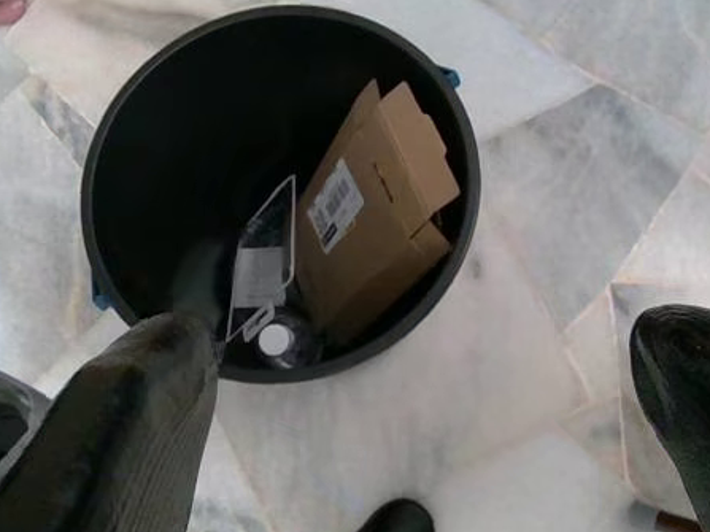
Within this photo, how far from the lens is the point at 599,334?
0.71 m

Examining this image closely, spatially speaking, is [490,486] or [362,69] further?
[490,486]

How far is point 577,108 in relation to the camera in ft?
2.59

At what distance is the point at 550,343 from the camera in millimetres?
714

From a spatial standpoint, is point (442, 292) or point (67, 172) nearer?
point (442, 292)

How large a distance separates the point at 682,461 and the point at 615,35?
833 mm

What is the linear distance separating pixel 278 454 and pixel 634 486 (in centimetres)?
38.0

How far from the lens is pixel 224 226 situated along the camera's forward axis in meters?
0.72

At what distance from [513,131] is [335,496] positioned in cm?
47.4

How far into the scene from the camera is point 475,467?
0.68 meters

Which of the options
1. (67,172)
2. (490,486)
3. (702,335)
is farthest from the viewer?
(67,172)

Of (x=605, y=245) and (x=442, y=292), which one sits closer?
(x=442, y=292)

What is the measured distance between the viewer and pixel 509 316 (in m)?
0.72

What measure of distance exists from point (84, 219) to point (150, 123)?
0.335ft

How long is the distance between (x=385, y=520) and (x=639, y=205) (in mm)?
457

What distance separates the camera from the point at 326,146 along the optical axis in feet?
2.17

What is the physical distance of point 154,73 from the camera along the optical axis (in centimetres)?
50.1

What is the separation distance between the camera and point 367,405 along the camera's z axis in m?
0.71

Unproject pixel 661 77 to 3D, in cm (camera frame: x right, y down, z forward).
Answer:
(37.1, -23.0, 79.4)

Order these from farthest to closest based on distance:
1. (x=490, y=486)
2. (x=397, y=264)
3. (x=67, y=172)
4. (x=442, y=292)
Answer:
(x=67, y=172), (x=490, y=486), (x=397, y=264), (x=442, y=292)

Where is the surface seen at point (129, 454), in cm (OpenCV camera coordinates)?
(-2.3, 1.9, 6.4)

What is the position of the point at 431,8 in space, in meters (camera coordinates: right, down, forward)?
(0.097, -0.331, 0.843)

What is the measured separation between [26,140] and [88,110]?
90 mm
